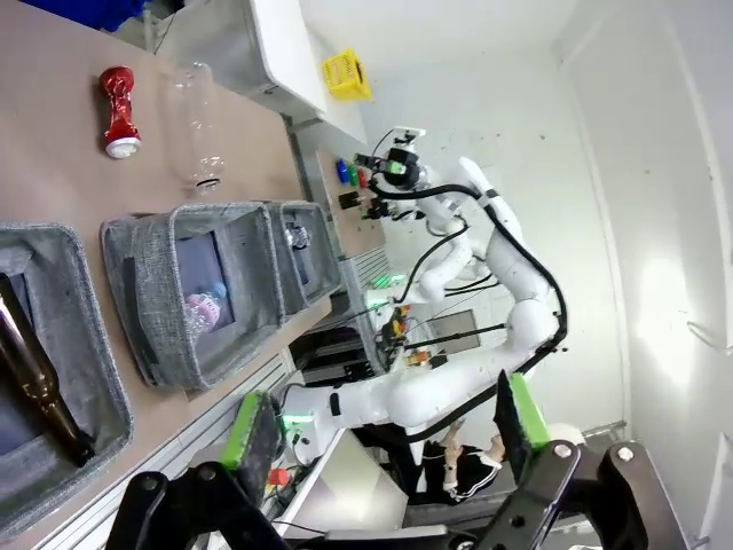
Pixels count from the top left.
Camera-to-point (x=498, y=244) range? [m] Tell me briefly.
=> 0.95 m from the camera.
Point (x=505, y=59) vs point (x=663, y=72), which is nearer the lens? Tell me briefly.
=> The closer one is point (x=663, y=72).
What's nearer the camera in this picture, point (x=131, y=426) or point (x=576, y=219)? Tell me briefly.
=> That would be point (x=131, y=426).
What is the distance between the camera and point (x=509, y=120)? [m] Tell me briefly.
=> That's 3.34 m.
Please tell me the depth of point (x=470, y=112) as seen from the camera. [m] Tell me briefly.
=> 3.40 m from the camera.
